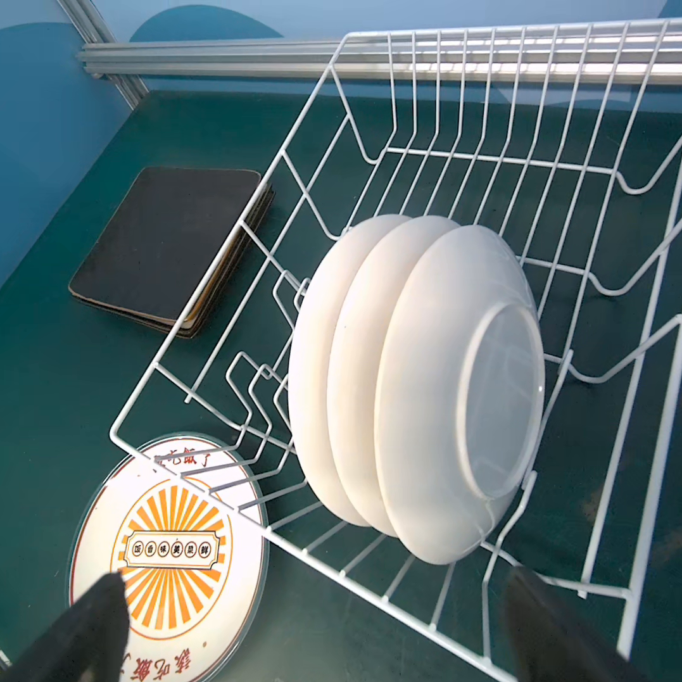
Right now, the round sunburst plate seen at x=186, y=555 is 330 mm from the gripper tips.
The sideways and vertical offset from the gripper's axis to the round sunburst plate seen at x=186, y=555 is 104 mm left and 240 mm down.
